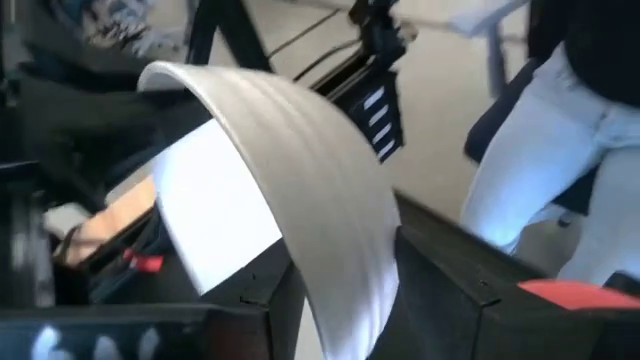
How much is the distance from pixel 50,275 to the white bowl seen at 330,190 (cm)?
11.4 cm
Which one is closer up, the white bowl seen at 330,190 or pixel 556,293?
the white bowl seen at 330,190
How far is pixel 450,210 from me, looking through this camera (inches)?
45.4 in
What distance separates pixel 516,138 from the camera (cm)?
63.5 cm
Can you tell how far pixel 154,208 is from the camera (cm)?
43.9 cm
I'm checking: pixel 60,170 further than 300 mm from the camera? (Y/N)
N
